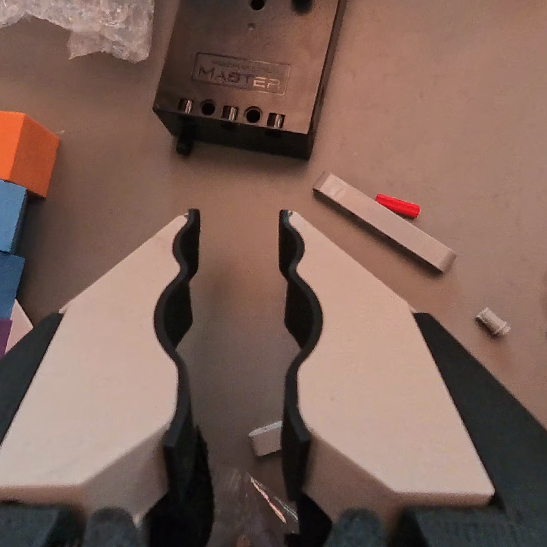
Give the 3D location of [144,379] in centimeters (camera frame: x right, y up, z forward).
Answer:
(-2.2, -1.8, 7.8)

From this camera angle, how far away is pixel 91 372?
3.09 inches

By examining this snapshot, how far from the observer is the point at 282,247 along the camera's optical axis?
13.4cm

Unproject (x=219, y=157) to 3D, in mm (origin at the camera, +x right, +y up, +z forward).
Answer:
(-23, 46, 185)

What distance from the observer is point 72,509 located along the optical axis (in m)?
0.061

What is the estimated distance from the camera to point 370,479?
66 mm

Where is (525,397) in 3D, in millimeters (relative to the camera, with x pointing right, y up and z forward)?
(83, -41, 168)

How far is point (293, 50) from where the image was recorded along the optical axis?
0.161 m

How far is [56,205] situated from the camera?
7.42 inches

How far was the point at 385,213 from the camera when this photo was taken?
170 millimetres

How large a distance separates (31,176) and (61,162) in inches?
0.67

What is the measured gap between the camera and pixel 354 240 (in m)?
0.177

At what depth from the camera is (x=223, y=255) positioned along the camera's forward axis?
18.1 cm
